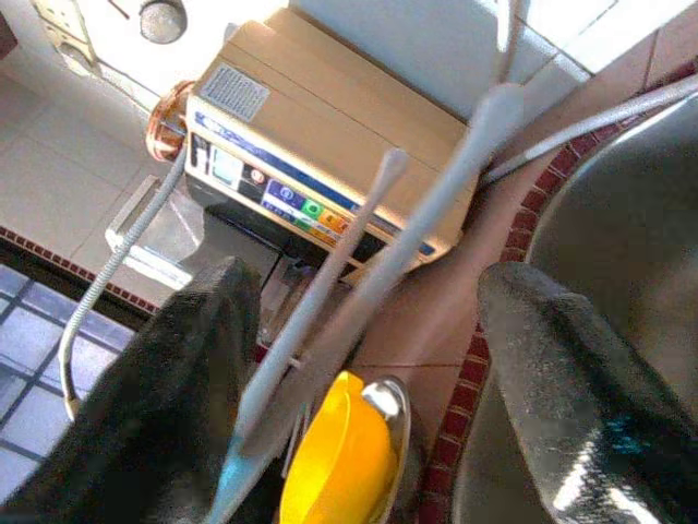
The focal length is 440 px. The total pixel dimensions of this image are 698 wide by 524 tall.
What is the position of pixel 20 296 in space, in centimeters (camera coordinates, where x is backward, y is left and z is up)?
(-108.8, 81.6, -10.2)

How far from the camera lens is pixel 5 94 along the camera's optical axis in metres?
1.028

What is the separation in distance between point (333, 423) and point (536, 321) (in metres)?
0.330

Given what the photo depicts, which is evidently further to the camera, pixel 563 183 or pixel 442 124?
pixel 442 124

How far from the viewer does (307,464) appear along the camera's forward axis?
0.370 m

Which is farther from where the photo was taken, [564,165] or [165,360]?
[564,165]

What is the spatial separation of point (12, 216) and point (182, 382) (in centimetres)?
121.0

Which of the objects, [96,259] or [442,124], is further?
[96,259]

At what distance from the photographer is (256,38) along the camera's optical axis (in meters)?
0.403

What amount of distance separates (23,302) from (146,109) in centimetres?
62.7

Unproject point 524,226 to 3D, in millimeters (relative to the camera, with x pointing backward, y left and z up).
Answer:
(-358, -146, 24)

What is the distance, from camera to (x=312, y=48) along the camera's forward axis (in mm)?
423

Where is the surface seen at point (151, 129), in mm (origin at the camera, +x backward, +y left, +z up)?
(-553, 248, 160)

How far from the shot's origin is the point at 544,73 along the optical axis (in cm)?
38.8

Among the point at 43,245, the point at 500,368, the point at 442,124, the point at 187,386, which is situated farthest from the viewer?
the point at 43,245

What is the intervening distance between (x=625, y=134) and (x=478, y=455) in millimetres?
242

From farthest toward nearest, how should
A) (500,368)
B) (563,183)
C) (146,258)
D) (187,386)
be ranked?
1. (146,258)
2. (563,183)
3. (500,368)
4. (187,386)

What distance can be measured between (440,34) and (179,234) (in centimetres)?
40.4

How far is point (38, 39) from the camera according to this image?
31.98 inches

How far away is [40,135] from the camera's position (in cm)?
102.4

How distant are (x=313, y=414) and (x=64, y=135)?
0.906 meters

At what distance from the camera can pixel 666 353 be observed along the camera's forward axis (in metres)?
0.336

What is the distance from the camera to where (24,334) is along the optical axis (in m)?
1.082
